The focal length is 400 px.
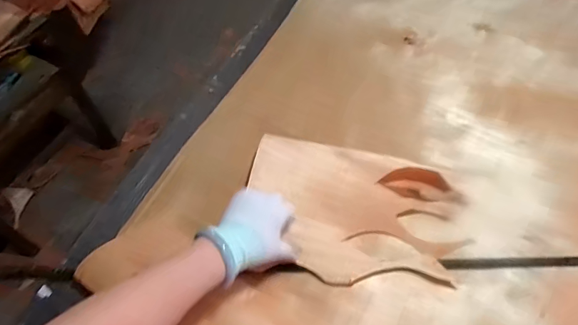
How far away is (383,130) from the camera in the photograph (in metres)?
0.790

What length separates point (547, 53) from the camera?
0.888m

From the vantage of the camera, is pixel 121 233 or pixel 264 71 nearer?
pixel 121 233

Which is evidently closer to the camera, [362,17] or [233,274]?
[233,274]

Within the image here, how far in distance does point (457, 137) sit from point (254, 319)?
1.643ft

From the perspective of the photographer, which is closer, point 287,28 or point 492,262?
point 492,262

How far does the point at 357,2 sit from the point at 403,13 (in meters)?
0.114

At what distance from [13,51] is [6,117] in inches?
9.27

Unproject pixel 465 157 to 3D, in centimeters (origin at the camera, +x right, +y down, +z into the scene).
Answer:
(32.8, -1.0, 74.8)

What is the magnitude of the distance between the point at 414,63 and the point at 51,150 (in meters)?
1.625

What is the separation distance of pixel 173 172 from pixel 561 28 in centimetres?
92.0

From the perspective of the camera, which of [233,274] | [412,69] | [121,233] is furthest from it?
[412,69]

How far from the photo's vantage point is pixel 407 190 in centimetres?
68.3

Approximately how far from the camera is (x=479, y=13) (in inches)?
37.70

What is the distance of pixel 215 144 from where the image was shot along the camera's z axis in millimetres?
744

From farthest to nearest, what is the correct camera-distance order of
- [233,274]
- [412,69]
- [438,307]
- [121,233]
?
[412,69]
[121,233]
[438,307]
[233,274]

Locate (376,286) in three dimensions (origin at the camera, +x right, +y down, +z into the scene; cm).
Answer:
(13.3, 19.0, 61.5)

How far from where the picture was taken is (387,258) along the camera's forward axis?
0.636 meters

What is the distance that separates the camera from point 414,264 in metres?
0.629

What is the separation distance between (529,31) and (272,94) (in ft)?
2.062

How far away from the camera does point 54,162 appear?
176.4 cm

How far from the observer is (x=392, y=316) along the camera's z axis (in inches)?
23.26

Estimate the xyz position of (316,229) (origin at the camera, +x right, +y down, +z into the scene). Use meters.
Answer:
(0.044, 0.109, 0.651)
